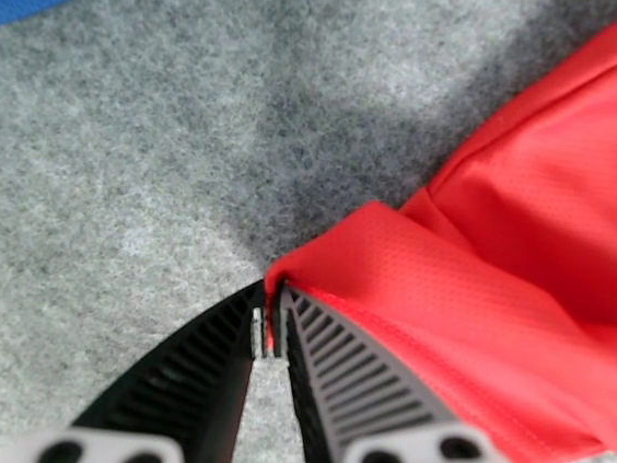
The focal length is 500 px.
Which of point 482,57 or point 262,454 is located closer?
point 482,57

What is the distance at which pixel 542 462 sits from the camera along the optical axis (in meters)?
0.15

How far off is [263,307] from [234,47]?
62 mm

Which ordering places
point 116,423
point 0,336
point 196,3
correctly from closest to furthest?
1. point 116,423
2. point 196,3
3. point 0,336

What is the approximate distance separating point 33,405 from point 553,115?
16.6 centimetres

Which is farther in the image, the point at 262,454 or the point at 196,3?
the point at 262,454

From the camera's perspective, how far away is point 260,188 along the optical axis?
124mm

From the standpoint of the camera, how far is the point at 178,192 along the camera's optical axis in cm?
12.4

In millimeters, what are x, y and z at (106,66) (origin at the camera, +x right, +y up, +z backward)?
(-45, 37, -109)

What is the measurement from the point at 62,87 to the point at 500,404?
0.14 m

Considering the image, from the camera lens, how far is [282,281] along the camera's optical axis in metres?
0.13

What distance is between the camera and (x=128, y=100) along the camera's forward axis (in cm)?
11.3

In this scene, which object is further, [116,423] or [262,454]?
[262,454]

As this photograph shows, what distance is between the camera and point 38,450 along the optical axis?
0.07 metres

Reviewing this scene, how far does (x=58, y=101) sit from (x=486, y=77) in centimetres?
9.8

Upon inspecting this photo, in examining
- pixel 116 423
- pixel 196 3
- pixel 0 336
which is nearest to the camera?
pixel 116 423

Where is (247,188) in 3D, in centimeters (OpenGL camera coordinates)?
(-1.5, 1.1, -12.4)

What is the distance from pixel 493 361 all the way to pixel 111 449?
0.10 metres

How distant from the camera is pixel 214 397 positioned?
0.09 metres

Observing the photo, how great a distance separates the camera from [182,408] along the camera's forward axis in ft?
0.29

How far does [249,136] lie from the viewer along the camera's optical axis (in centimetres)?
11.8

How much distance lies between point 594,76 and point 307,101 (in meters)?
0.07

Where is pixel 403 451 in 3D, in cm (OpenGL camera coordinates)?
(1.4, -3.2, -7.4)
